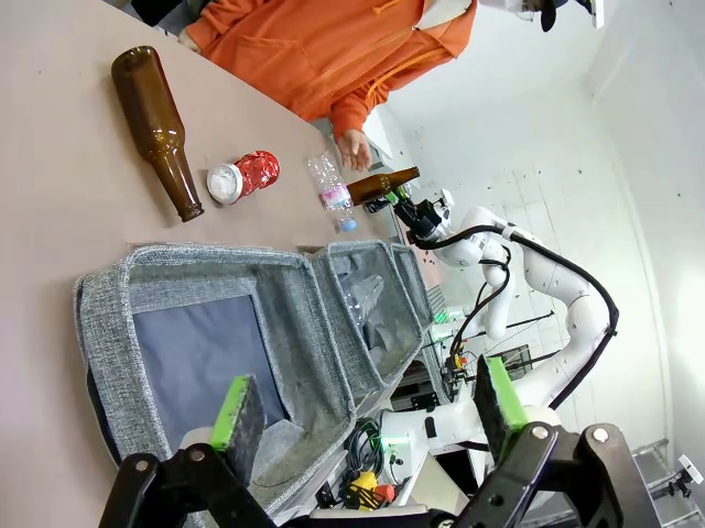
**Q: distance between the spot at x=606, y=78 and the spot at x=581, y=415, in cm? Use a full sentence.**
In the real scene, the spot at x=606, y=78 and the spot at x=581, y=415 are separated by 312.5cm, point to point.

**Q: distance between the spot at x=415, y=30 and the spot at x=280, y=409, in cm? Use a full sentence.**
In the real scene, the spot at x=415, y=30 and the spot at x=280, y=409 are separated by 86.6cm, point to point.

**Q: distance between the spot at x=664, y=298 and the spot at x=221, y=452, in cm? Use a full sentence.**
In the real scene, the spot at x=664, y=298 and the spot at x=221, y=452 are separated by 394.4cm, point to point.

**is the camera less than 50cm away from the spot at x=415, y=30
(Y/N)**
N

